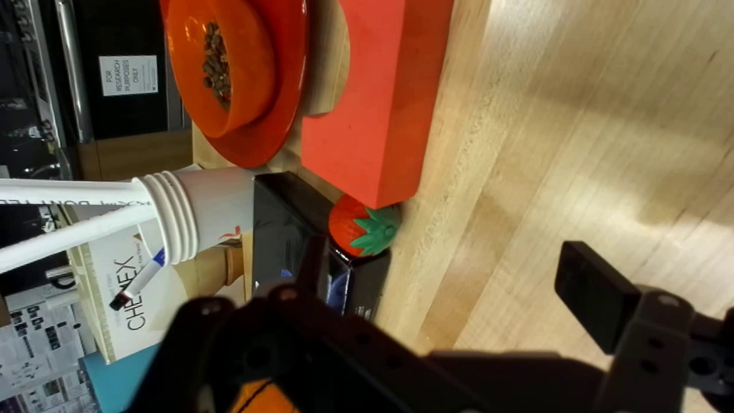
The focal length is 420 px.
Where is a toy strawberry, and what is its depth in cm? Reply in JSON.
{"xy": [363, 227], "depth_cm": 26.5}
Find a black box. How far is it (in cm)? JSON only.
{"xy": [291, 207], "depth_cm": 33.3}
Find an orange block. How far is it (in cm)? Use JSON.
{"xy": [363, 141], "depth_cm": 24.3}
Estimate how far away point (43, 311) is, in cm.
406.9
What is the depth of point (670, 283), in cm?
17.5
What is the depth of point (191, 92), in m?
0.41
